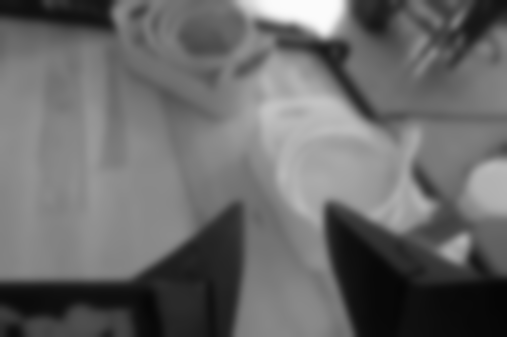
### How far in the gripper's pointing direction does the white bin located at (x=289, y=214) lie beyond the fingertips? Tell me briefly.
Approximately 19.7 centimeters.

